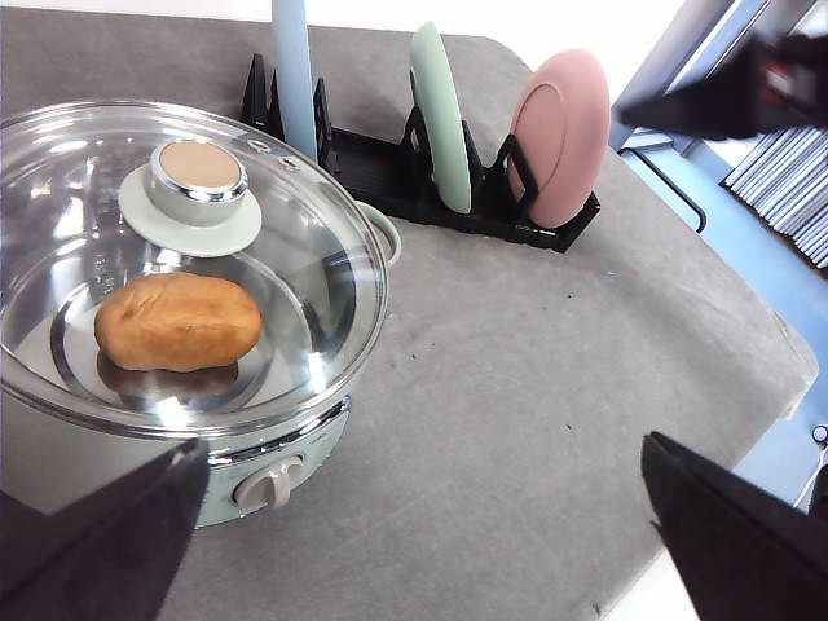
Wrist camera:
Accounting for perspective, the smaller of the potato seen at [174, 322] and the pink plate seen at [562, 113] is the potato.
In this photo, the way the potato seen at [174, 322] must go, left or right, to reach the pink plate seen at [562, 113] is right.
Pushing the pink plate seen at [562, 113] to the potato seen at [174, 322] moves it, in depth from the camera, closer
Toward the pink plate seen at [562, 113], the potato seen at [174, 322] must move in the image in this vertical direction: up.
